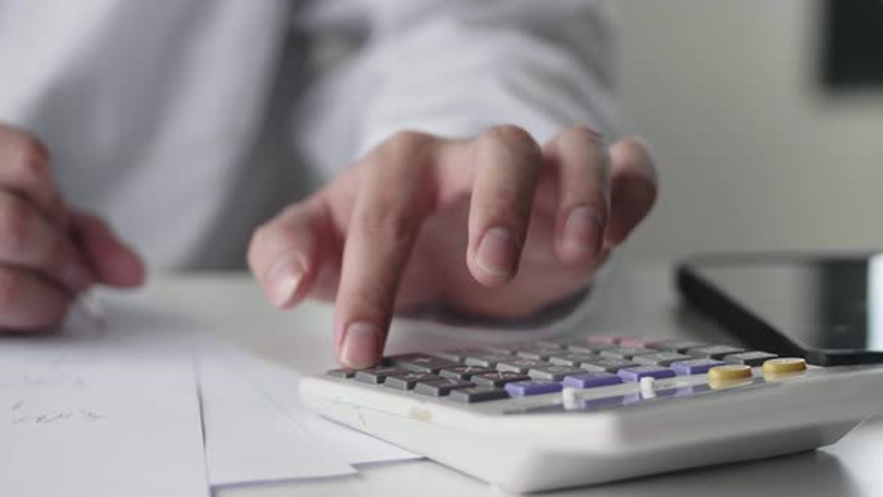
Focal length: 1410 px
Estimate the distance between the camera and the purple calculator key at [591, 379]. Approx. 344 mm
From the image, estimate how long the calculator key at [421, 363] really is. Approx. 18 mm
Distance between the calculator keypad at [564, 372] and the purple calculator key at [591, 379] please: Approx. 16 mm
